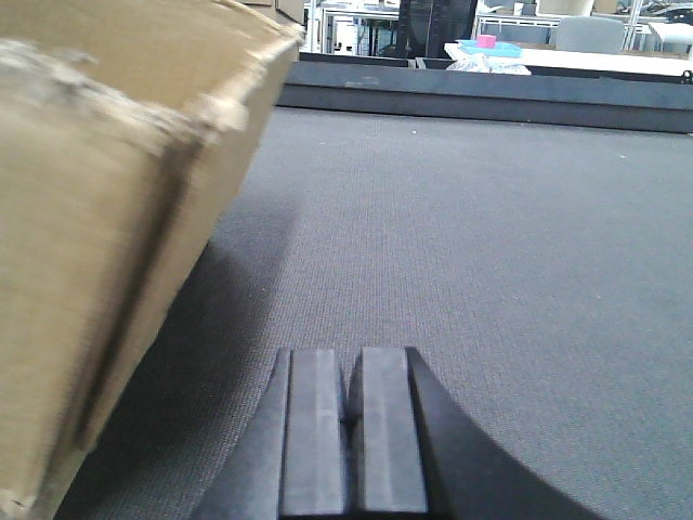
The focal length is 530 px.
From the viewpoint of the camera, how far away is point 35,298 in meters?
0.146

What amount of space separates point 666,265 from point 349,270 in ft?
0.928

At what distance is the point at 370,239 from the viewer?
49.4cm

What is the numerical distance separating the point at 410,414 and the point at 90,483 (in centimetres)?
21.7

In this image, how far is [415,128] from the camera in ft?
2.821

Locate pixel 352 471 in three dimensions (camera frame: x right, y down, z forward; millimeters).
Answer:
(1, 33, 77)

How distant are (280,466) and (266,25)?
37.2cm

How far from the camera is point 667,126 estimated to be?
0.897 m

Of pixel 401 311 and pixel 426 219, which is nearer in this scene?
pixel 401 311

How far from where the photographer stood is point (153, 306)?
0.656 feet

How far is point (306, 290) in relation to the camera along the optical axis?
16.22 inches

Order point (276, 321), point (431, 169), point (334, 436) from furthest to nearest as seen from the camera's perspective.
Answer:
1. point (431, 169)
2. point (276, 321)
3. point (334, 436)

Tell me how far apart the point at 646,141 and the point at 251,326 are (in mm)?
710

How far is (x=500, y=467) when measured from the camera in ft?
0.248

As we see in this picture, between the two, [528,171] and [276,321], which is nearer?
[276,321]

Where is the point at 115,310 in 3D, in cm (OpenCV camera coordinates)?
(-6.8, 2.0, 15.9)

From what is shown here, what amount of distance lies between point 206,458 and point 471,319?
211mm

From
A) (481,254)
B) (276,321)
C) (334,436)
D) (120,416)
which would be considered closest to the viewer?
(334,436)

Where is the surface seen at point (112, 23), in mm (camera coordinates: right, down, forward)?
(-175, -164, 404)

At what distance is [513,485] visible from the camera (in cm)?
7.1

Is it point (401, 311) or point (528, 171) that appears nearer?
point (401, 311)

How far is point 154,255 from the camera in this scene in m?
0.164

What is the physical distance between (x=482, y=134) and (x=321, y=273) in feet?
1.640
